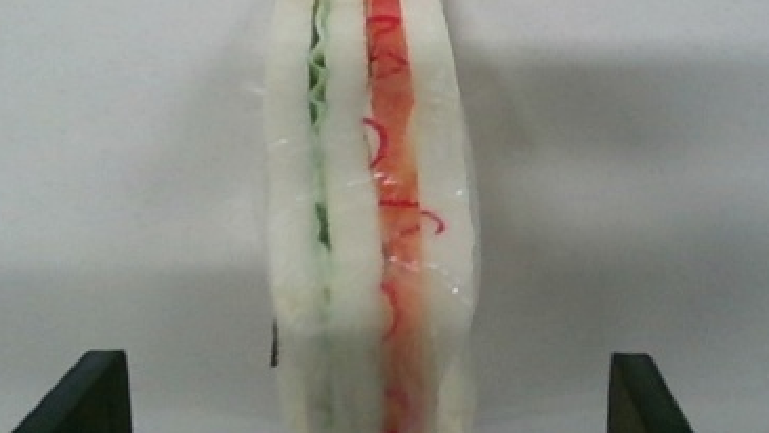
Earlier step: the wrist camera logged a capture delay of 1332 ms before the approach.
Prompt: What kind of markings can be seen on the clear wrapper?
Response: There are thin red curved and straight marks printed along the wrapper.

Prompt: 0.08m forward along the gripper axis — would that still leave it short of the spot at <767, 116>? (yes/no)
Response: yes

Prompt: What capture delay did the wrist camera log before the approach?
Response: The wrist camera logged a capture delay of 1332 ms.

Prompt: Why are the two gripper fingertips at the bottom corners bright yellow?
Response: They're dark, not yellow.

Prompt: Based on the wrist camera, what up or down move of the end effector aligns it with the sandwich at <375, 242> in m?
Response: Around 0.02m up, I think.

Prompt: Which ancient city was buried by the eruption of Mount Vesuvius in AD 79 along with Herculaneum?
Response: Pompeii.

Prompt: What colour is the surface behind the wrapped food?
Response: Light grey.

